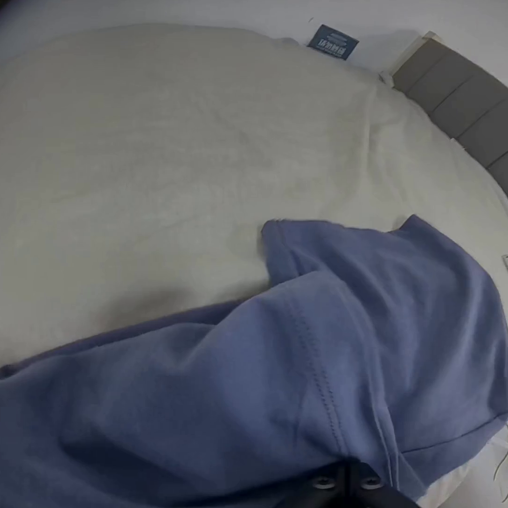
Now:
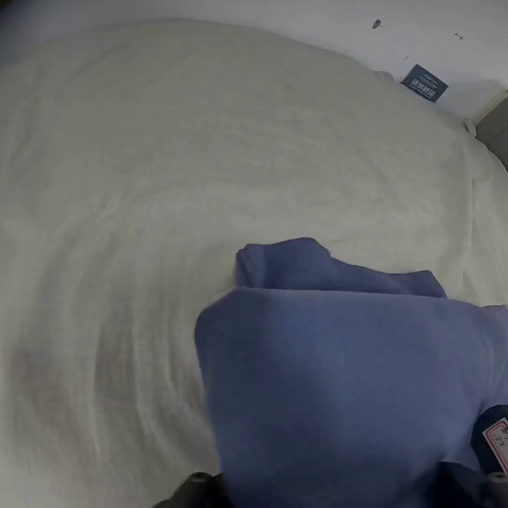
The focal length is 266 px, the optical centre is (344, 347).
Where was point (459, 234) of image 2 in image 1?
[351, 179]
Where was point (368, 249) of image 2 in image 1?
[215, 221]
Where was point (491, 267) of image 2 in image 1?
[400, 209]
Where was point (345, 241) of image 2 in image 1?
[185, 220]
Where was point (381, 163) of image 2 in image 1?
[249, 123]
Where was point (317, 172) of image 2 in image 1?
[161, 155]
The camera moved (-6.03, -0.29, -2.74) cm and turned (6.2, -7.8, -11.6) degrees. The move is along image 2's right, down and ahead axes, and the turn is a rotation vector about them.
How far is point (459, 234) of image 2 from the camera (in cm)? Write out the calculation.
Same point in image 1: (351, 179)
Lens distortion: too large to triangulate
Depth by eye ≈ 26.4 cm
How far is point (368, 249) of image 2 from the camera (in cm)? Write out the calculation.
Same point in image 1: (215, 221)
Lens distortion: too large to triangulate
Depth by eye ≈ 18.2 cm
